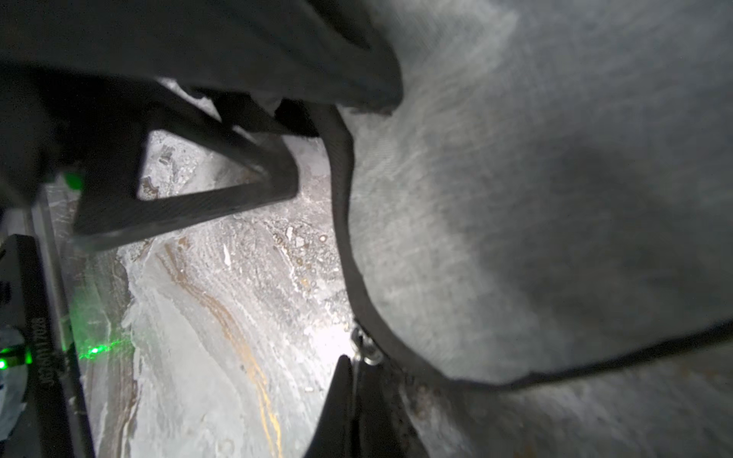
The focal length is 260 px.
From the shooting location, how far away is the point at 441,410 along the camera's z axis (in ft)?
0.292

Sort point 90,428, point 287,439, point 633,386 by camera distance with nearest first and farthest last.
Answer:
point 633,386 → point 287,439 → point 90,428

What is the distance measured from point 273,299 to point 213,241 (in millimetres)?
51

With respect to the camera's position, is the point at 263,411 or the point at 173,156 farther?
the point at 173,156

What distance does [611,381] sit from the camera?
7.8 centimetres

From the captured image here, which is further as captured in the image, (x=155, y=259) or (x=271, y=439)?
(x=155, y=259)

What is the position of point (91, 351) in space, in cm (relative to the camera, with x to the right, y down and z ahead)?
(-16.0, 6.9, 15.3)

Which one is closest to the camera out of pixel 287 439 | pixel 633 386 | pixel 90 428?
pixel 633 386

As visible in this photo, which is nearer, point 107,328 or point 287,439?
point 287,439

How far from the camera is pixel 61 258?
0.183 metres

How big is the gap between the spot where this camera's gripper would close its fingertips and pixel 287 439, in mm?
43

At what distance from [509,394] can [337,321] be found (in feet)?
0.214

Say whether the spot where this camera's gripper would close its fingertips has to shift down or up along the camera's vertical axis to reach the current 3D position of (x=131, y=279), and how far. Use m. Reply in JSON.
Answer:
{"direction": "up", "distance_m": 0.021}

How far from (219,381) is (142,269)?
0.278 ft

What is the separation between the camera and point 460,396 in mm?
88

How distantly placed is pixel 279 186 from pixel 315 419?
9.6 cm

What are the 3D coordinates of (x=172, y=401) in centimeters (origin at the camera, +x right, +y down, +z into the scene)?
(-9.3, 8.1, 12.7)

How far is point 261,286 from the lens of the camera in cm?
12.6

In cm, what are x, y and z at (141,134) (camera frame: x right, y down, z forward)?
(-8.2, -3.3, 9.7)

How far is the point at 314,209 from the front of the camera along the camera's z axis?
12.7cm

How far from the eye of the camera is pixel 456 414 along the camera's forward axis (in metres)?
0.087

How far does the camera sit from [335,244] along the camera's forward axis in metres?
0.119

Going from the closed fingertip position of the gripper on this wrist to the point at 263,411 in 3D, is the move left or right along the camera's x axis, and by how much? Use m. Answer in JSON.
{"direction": "left", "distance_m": 0.042}

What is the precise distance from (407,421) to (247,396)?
0.071m

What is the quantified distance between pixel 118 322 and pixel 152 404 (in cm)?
5.2

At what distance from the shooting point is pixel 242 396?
11.6 centimetres

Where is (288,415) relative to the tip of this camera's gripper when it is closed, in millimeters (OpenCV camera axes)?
(-30, 22, 11)
